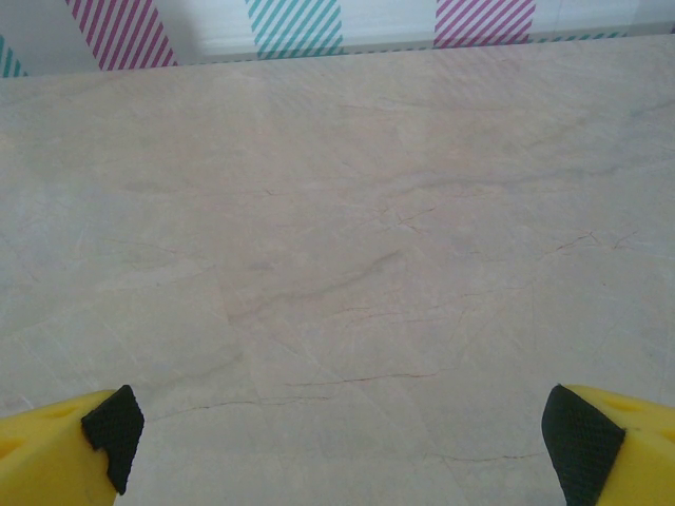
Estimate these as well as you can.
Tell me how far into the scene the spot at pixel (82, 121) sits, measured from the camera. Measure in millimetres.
Close to 352 mm.

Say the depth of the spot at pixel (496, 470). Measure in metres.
Roughly 0.150 m.

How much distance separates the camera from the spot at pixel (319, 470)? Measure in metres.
Maybe 0.156 m.

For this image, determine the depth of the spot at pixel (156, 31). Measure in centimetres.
Approximately 40.5 cm.

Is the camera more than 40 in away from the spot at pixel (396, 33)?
No

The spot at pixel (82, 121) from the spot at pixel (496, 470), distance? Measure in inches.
15.4 in

